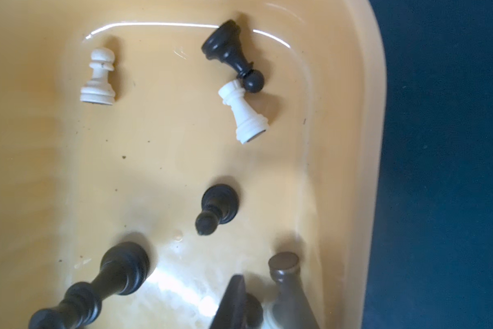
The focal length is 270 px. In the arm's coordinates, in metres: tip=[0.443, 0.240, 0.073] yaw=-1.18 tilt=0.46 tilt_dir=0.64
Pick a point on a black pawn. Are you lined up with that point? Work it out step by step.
Black pawn: at (221, 198)
Going straight down, the gripper lands at: (267, 235)
Gap right in the image: about -0.023 m
Gap up in the image: about 0.020 m
Image right, in the arm's axes = (cos(yaw), sin(yaw)) = (cos(-1.18), sin(-1.18)) = (0.381, -0.925)
Image up, in the arm's axes = (-sin(yaw), cos(yaw)) = (0.925, 0.381)
Move = gap right * image right + gap up * image up = -0.023 * (0.381, -0.925) + 0.020 * (0.925, 0.381) = (0.010, 0.029) m
Goal = tip + move = (0.443, 0.240) + (0.010, 0.029) = (0.453, 0.269) m
Distance to move = sqrt(0.010^2 + 0.029^2) = 0.031 m
Lined up (within 0.02 m)? 0.031 >= 0.02, so no
